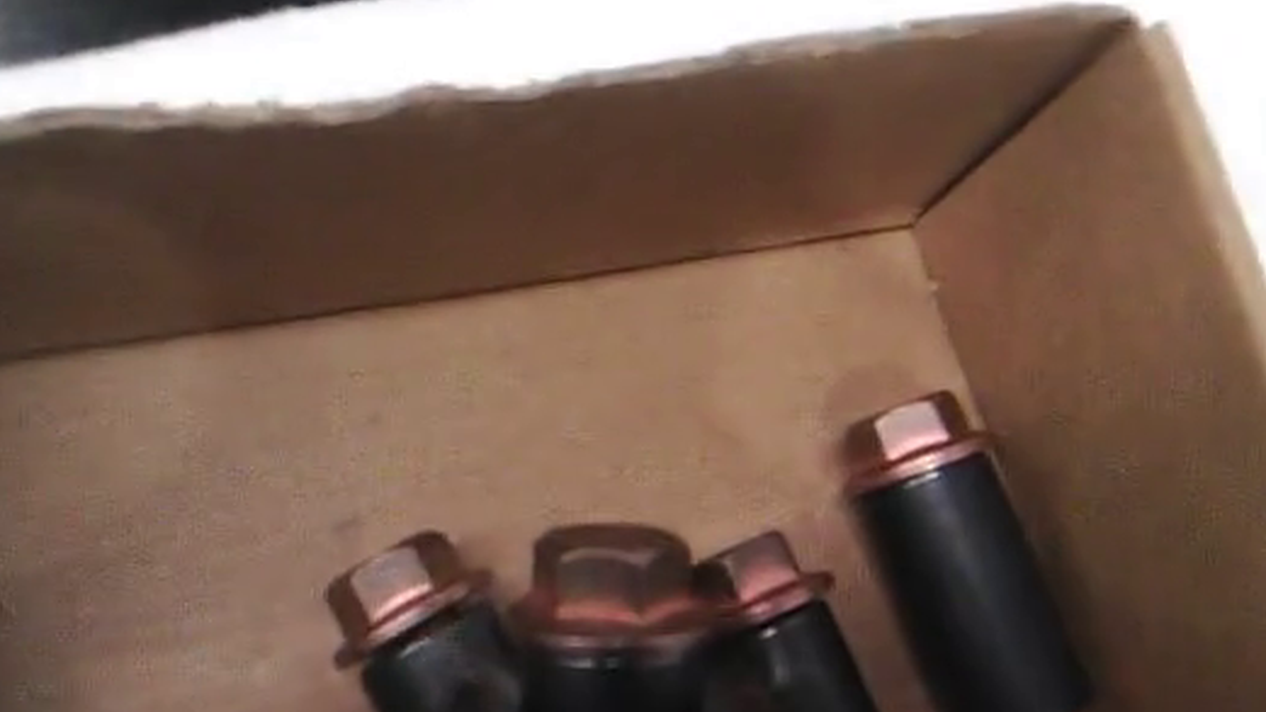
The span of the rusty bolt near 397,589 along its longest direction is 1.7 cm.
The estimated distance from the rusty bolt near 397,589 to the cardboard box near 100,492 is 4.1 cm.
